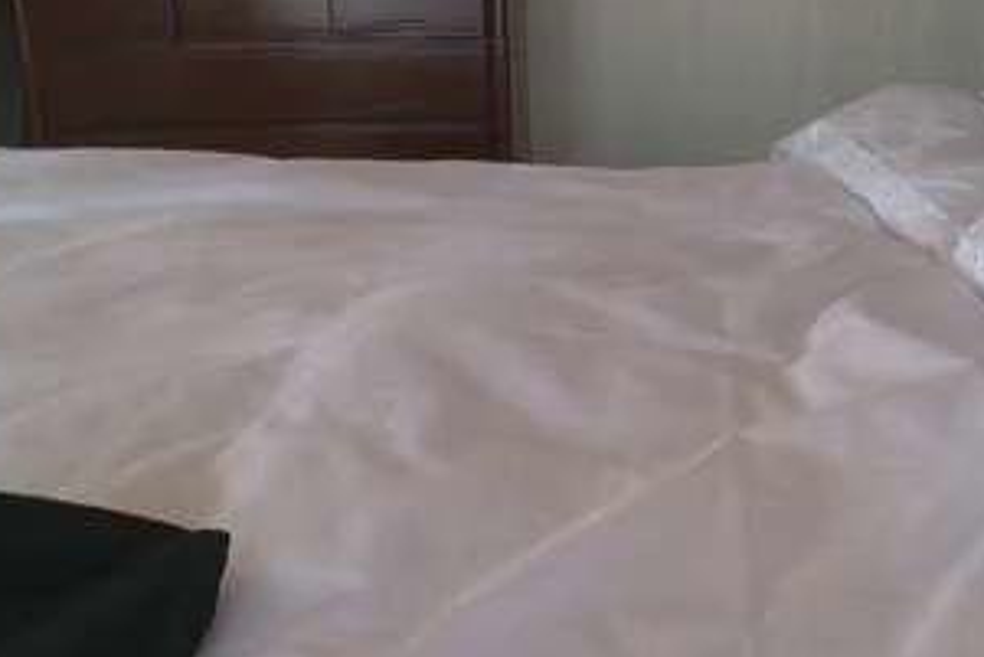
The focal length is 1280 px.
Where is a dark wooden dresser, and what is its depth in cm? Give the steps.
Position in the image: (259, 44)
Edges: (21, 44), (518, 44)
Size in pixels = 518 - 21 = 497 px
Real size ≈ 114.8 cm
Distance = focal length · real size / size in pixels = 1280 · 114.8 / 497 = 295.7 cm
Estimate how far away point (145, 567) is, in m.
0.499
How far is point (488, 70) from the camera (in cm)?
289.8
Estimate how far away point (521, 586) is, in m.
0.514
